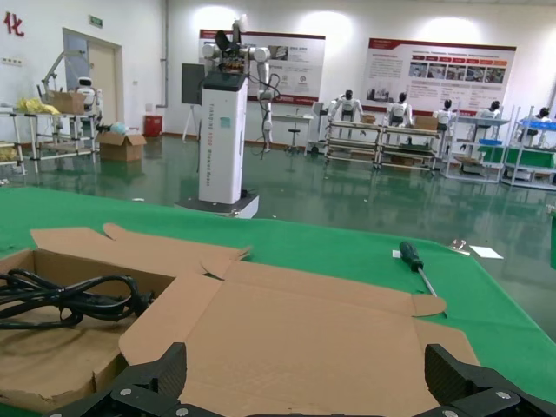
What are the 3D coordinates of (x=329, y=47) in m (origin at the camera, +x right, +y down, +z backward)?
(0.947, -3.106, -6.443)

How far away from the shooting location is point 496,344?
44.1 centimetres

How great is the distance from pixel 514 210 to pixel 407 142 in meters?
2.431

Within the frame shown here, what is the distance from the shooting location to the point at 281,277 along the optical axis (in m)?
0.444

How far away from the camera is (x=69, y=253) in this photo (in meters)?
0.472

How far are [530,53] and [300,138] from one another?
14.119 feet

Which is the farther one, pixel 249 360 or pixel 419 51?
pixel 419 51

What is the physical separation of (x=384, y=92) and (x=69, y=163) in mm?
5448

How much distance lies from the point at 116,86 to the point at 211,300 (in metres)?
7.248

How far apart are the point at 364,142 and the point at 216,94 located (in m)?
4.475

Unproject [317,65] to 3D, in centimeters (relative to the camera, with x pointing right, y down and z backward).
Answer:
(72.3, -278.9, -652.5)

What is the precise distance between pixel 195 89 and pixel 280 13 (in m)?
2.196

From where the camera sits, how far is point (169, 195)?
369.1 centimetres

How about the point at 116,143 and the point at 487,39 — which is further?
the point at 487,39

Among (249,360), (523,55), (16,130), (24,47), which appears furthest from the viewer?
(523,55)

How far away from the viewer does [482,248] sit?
3.067 metres

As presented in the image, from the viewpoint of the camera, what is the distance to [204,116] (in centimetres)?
246.5

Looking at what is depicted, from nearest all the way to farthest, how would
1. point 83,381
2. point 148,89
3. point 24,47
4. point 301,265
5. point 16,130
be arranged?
point 83,381 → point 301,265 → point 16,130 → point 24,47 → point 148,89

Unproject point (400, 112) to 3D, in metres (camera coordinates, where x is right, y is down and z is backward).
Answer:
(2.257, -1.830, -6.325)

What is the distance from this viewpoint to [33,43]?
4.966 m

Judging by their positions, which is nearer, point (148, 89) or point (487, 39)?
point (487, 39)

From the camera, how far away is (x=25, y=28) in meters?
4.840

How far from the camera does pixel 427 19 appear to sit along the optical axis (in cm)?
607.2
